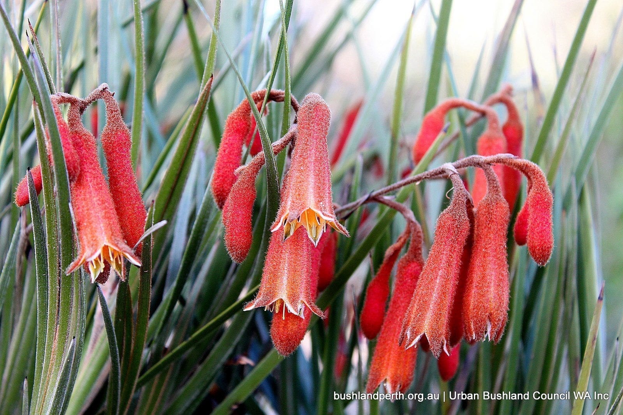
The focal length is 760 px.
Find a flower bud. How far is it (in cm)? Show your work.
Position in the image: (488, 267)
Opposite edges: (483, 338), (493, 170)
Apparent size = sqrt((493 - 483)**2 + (338 - 170)**2) = 168 px
Real size ~ 3.8 cm
Depth = focal length * real size / apparent size = 760 * 3.8 / 168 = 17.2 cm
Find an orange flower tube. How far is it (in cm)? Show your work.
Position in the image: (439, 277)
Opposite edges: (412, 346), (460, 177)
Apparent size = sqrt((460 - 412)**2 + (346 - 177)**2) = 176 px
Real size ~ 4.0 cm
Depth = focal length * real size / apparent size = 760 * 4.0 / 176 = 17.3 cm
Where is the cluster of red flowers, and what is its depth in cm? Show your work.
Position in the image: (419, 284)
Opposite edges: (217, 202), (543, 264)
Apparent size = sqrt((543 - 217)**2 + (264 - 202)**2) = 332 px
Real size ~ 7.6 cm
Depth = focal length * real size / apparent size = 760 * 7.6 / 332 = 17.4 cm
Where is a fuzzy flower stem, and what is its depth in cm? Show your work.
Position in the image: (425, 176)
Opposite edges: (335, 211), (516, 156)
Apparent size = sqrt((516 - 335)**2 + (211 - 156)**2) = 189 px
Real size ~ 4.5 cm
Depth = focal length * real size / apparent size = 760 * 4.5 / 189 = 18.1 cm
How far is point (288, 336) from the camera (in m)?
0.17
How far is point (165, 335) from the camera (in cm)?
20.4
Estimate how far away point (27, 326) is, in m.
0.20
